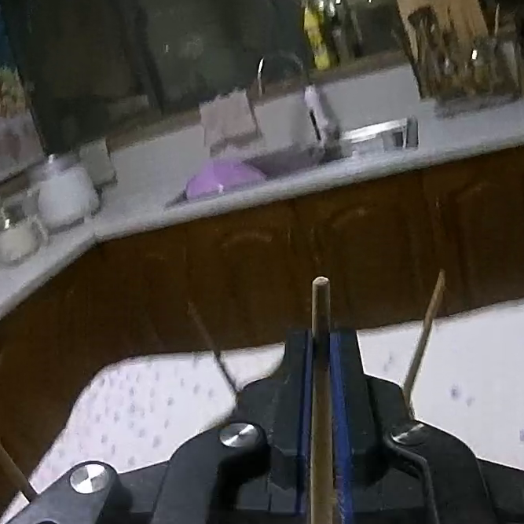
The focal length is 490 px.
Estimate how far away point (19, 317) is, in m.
1.151
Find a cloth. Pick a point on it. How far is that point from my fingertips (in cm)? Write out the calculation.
Where the fingertips would meet: at (318, 348), depth ~ 12.9 cm
Cloth: at (228, 119), depth ~ 185.5 cm
Forward = object depth - fingertip depth = 185.5 - 12.9 = 172.6 cm
Right of the fingertips ~ -33.9 cm
Down from the fingertips ~ -40.7 cm
Total distance = sqrt(forward**2 + right**2 + down**2) = sqrt(172.6**2 + (-33.9)**2 + (-40.7)**2) = 180.5 cm
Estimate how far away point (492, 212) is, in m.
1.242
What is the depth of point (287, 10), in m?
1.843
